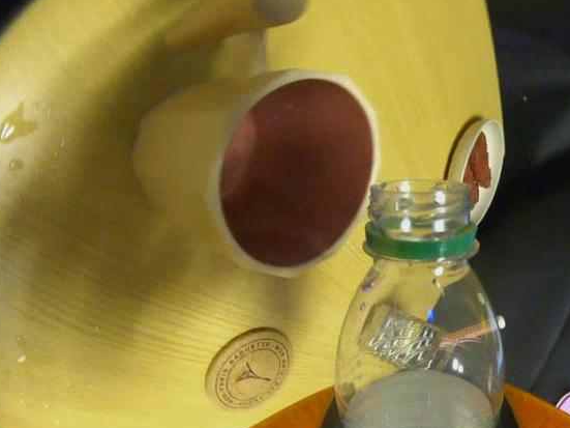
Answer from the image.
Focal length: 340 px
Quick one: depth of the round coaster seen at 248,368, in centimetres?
Its depth is about 30 cm.
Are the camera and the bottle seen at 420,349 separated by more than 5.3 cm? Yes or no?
yes
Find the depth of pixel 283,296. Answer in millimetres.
Roughly 315 mm.
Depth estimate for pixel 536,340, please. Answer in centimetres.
Its depth is about 44 cm.
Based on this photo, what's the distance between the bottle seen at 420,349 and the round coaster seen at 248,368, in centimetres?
It comes to 26 cm.
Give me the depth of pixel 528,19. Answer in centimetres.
60 cm from the camera.
